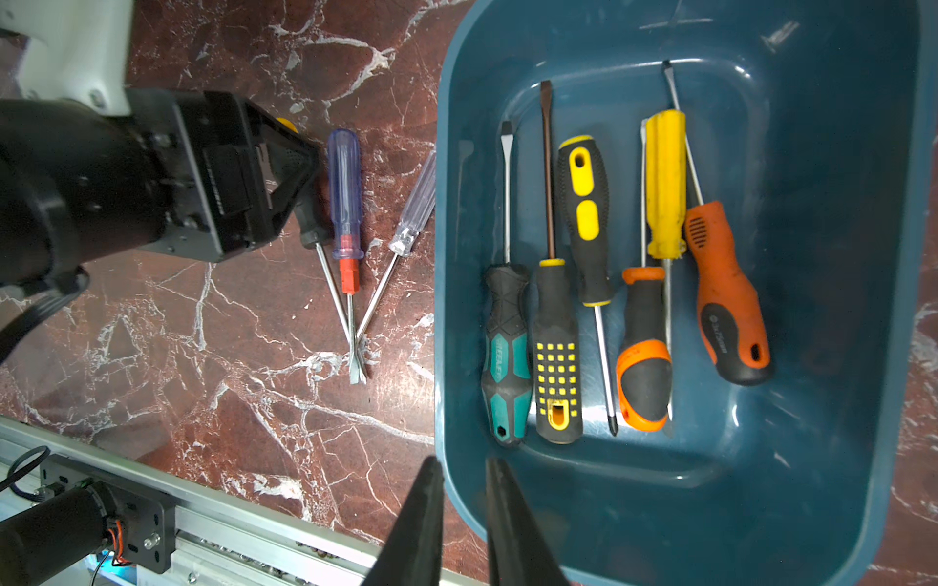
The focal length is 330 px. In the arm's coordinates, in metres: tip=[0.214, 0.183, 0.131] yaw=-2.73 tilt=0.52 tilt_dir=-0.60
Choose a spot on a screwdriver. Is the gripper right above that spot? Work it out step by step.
Screwdriver: pixel (555, 332)
Spot straight below the gripper: (510, 381)
Gap right in the picture ≈ 0.023 m
Gap up in the picture ≈ 0.026 m
Picture right, in the arm's axes = (cos(yaw), sin(yaw)) = (cos(-2.73), sin(-2.73)) = (-0.916, -0.400)
Picture up, in the arm's axes = (-sin(yaw), cos(yaw)) = (0.400, -0.916)
Move = gap right · picture right + gap up · picture up = 0.023 · (-0.916, -0.400) + 0.026 · (0.400, -0.916) = (-0.011, -0.033) m
Goal = tip + move = (0.214, 0.183) + (-0.011, -0.033) = (0.203, 0.150) m
Distance to move = √((-0.011)² + (-0.033)²) = 0.035 m
Lined up (within 0.02 m)? 0.035 ≥ 0.02, so no
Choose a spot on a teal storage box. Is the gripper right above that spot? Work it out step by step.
Teal storage box: pixel (754, 497)
Spot straight below the gripper: (510, 381)
Gap right in the picture ≈ 0.116 m
Gap up in the picture ≈ -0.043 m
Picture right, in the arm's axes = (cos(yaw), sin(yaw)) = (cos(-2.73), sin(-2.73)) = (-0.916, -0.400)
Picture up, in the arm's axes = (-sin(yaw), cos(yaw)) = (0.400, -0.916)
Move = gap right · picture right + gap up · picture up = 0.116 · (-0.916, -0.400) + (-0.043) · (0.400, -0.916) = (-0.123, -0.007) m
Goal = tip + move = (0.214, 0.183) + (-0.123, -0.007) = (0.091, 0.176) m
Distance to move = √((-0.123)² + (-0.007)²) = 0.123 m
Lined up (within 0.02 m)? 0.123 ≥ 0.02, so no
